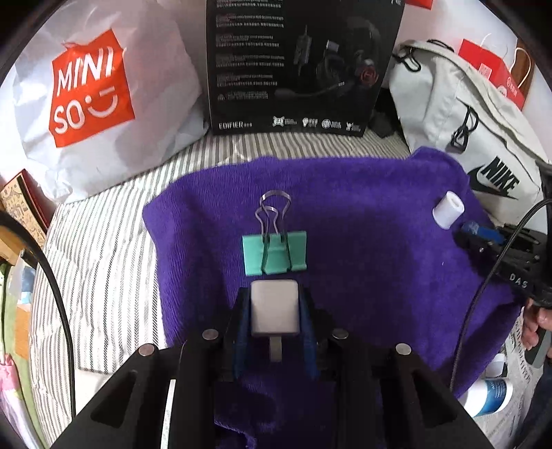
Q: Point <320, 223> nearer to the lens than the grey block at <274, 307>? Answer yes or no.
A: No
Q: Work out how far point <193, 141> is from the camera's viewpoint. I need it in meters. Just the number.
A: 0.217
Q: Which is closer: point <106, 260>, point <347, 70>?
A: point <106, 260>
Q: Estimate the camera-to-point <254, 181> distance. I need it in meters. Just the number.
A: 0.153
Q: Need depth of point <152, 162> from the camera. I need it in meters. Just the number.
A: 0.187
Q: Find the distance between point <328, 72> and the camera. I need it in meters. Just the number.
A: 0.175
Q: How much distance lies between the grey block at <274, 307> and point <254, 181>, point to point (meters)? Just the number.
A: 0.094
